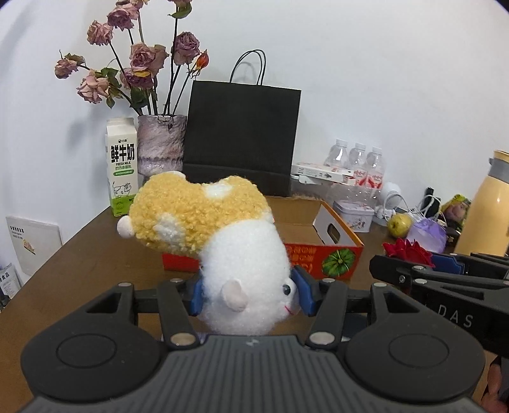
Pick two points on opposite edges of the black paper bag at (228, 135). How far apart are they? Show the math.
Physical span ~ 24.9 cm
Endpoints: (185, 131), (294, 143)
Span in pixels = sqrt((294 - 185)**2 + (143 - 131)**2) = 110 px
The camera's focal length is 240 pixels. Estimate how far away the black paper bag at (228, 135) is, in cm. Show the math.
Depth = focal length * physical span / span in pixels = 240 * 24.9 / 110 = 54.3 cm
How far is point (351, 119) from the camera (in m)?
0.61
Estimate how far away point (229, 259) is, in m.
0.12
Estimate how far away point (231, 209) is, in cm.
14.0
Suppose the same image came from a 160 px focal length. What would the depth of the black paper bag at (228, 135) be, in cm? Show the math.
Depth = focal length * physical span / span in pixels = 160 * 24.9 / 110 = 36.2 cm
